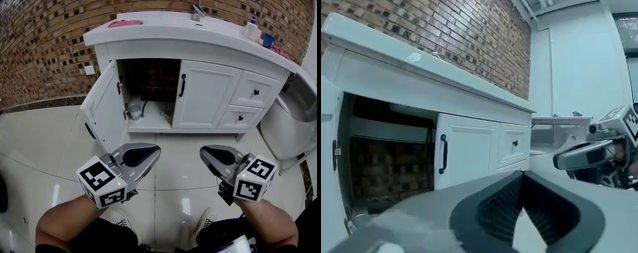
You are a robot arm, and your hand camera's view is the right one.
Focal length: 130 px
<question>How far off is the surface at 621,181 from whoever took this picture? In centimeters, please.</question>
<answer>13.1</answer>
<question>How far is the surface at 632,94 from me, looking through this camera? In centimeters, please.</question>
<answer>83.7</answer>
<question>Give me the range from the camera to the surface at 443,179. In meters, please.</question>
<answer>0.436</answer>
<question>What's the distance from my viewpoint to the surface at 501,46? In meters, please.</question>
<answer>1.260</answer>
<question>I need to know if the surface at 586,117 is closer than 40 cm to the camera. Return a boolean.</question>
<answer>false</answer>
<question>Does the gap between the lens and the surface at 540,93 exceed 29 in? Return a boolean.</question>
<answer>true</answer>
